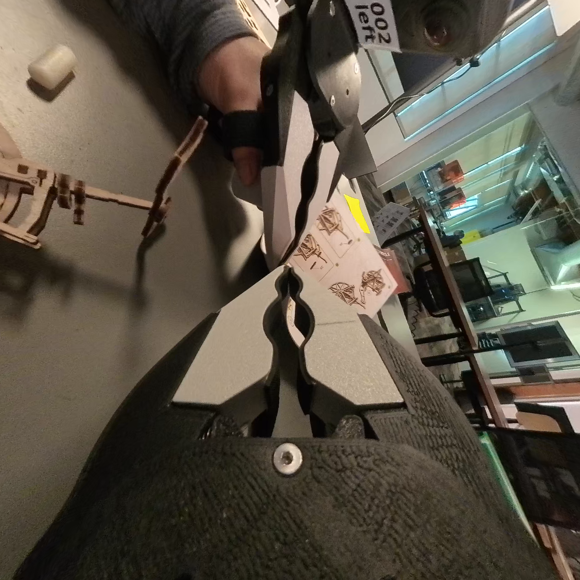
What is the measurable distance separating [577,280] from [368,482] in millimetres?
6603

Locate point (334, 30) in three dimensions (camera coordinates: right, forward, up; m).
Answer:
(0.026, 0.143, 0.153)

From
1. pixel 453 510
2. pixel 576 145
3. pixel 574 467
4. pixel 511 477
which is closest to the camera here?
pixel 453 510

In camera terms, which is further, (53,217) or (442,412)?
(53,217)

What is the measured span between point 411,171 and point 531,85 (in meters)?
1.840

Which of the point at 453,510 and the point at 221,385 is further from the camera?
the point at 221,385

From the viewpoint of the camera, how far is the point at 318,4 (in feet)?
0.424

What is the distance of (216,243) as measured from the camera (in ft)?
0.568

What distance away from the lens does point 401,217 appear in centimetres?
220.8

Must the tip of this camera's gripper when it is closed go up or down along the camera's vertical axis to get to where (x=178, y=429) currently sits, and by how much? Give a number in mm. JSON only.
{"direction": "down", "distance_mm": 47}

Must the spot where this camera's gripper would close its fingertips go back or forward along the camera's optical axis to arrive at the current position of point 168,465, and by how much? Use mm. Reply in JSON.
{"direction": "back", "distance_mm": 104}

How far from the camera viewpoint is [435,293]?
2.619 meters

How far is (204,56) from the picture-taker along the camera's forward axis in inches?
6.46

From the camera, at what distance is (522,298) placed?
4.605 m

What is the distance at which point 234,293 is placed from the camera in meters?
0.170

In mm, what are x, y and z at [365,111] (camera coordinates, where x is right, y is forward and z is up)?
(1148, 3693, 2711)

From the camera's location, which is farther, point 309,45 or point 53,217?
point 309,45

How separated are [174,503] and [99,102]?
19.5 centimetres

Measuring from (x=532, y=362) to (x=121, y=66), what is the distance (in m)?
2.133

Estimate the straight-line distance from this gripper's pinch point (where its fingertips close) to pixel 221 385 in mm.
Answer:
95

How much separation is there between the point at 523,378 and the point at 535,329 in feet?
8.109

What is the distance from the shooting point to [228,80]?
0.164 metres

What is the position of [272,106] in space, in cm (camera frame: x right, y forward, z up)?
(-0.9, 13.2, 9.9)

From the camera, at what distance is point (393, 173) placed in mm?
4886

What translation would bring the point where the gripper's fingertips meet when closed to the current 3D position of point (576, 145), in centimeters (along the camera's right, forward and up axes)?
(407.3, 331.0, 204.8)

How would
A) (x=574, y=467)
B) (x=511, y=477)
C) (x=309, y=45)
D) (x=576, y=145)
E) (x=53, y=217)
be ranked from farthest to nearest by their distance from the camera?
(x=576, y=145)
(x=511, y=477)
(x=574, y=467)
(x=309, y=45)
(x=53, y=217)

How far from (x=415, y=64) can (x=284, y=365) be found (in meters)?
2.319
